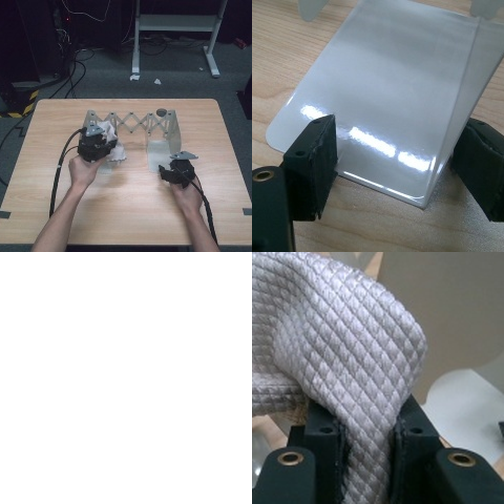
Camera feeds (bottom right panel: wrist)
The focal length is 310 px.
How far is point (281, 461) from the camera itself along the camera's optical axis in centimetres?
6.6

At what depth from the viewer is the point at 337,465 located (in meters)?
0.08

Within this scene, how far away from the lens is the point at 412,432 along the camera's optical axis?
8.0cm

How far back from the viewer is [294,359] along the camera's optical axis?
3.33 inches

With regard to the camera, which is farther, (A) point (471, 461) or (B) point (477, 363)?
(B) point (477, 363)

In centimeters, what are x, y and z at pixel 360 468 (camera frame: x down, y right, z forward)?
(2.4, -0.5, 8.2)

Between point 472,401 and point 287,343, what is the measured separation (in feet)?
0.78

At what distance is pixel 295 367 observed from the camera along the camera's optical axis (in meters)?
0.09

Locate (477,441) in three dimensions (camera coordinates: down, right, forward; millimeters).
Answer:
(52, 79, 268)

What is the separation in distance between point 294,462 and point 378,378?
0.03 m

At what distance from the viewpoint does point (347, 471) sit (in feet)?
0.27

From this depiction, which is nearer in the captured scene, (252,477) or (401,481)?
(401,481)

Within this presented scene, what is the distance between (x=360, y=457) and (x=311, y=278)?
4.9 cm

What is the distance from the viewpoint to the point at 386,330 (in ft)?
0.27

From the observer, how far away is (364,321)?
8.2 centimetres

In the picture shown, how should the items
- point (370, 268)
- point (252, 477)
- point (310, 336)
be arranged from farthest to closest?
1. point (370, 268)
2. point (252, 477)
3. point (310, 336)

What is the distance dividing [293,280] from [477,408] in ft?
0.79

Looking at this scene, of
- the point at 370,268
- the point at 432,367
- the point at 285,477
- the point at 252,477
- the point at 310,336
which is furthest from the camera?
the point at 370,268

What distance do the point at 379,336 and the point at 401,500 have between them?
4.2 cm

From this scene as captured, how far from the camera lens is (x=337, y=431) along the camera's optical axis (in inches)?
3.01

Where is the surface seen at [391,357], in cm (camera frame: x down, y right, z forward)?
(-0.5, 0.3, 8.4)

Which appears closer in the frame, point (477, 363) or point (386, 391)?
point (386, 391)

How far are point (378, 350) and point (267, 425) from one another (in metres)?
0.18
